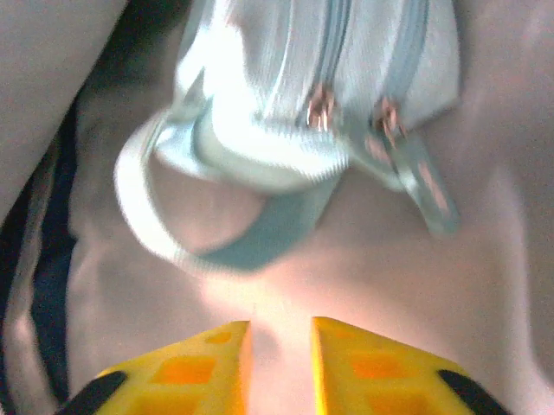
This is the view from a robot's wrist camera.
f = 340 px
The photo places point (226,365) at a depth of 2.7 inches.
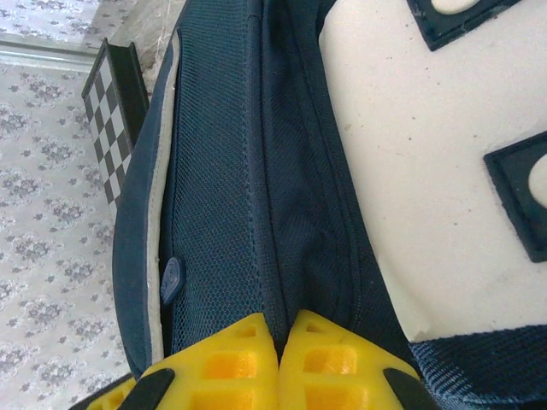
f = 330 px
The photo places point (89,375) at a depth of 24.7 inches.
